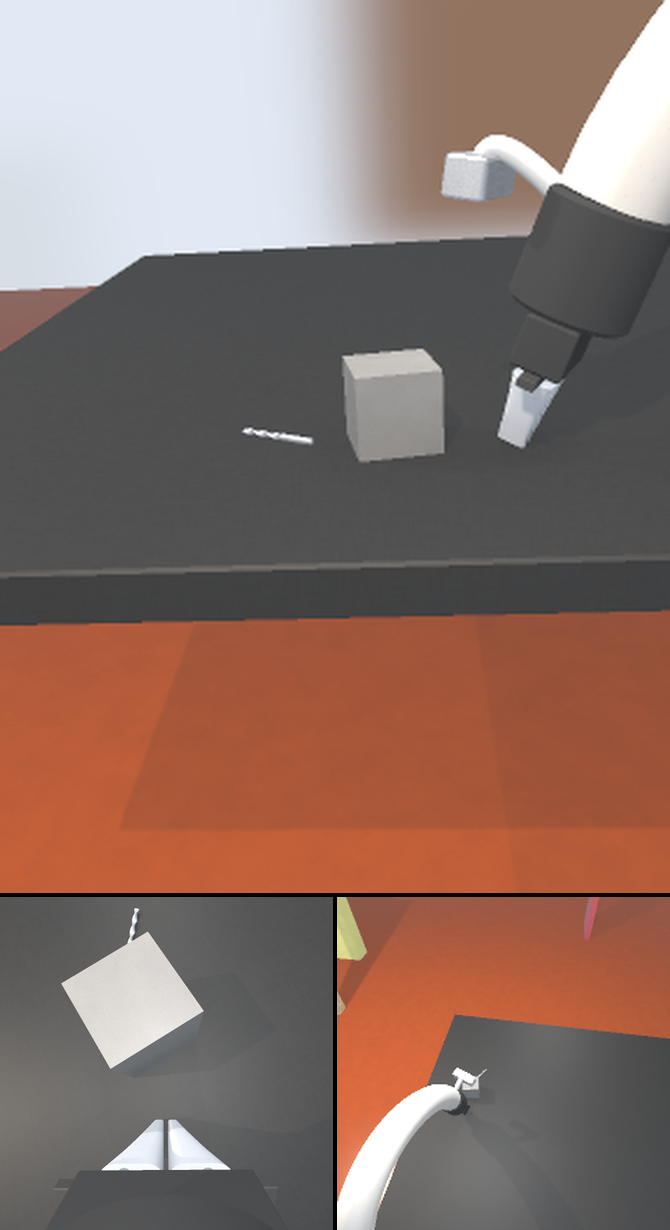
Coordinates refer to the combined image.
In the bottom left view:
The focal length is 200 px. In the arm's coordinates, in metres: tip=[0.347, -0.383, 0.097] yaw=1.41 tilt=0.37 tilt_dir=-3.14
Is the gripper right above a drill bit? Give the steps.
Drill bit: pixel (134, 923)
Spot straight below the gripper: (166, 1130)
Error right in the image ≈ -0.025 m
Error up in the image ≈ 0.158 m
Image right, in the arm's axes = (cos(yaw), sin(yaw)) = (cos(1.41), sin(1.41)) = (0.160, 0.987)
Image up, in the arm's axes = (-sin(yaw), cos(yaw)) = (-0.987, 0.160)
Move = error right × image right + error up × image up = -0.025 × (0.160, 0.987) + 0.158 × (-0.987, 0.160) = (-0.160, 0.001) m
New position = tip + move = (0.347, -0.383) + (-0.160, 0.001) = (0.187, -0.382) m
Length of the move = √((-0.160)² + 0.001²) = 0.160 m
Lined up (within 0.02 m)? 0.160 ≥ 0.02, so no
